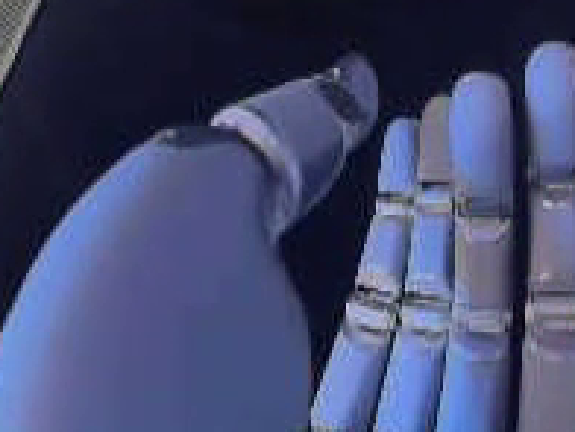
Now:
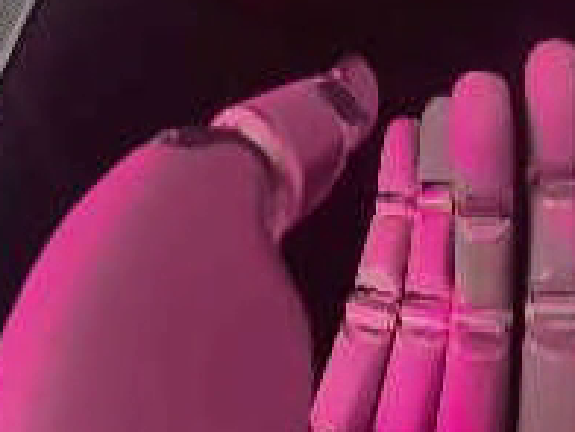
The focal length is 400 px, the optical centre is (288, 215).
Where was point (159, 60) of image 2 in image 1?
[162, 62]
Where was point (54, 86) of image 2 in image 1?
[57, 88]
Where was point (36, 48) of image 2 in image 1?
[39, 50]
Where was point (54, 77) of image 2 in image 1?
[57, 80]
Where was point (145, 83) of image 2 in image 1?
[147, 86]
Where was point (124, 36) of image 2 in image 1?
[127, 39]
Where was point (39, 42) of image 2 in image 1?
[42, 44]
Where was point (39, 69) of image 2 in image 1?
[42, 71]
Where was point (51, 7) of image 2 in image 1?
[54, 9]
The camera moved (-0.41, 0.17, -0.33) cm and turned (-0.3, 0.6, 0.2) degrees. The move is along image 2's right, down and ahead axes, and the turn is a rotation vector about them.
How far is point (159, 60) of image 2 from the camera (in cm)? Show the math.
In image 1: (162, 62)
Lens distortion: too large to triangulate
Depth by eye ≈ 92.4 cm
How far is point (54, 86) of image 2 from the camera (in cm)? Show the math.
In image 1: (57, 88)
Lens distortion: too large to triangulate
Depth by eye ≈ 109.8 cm
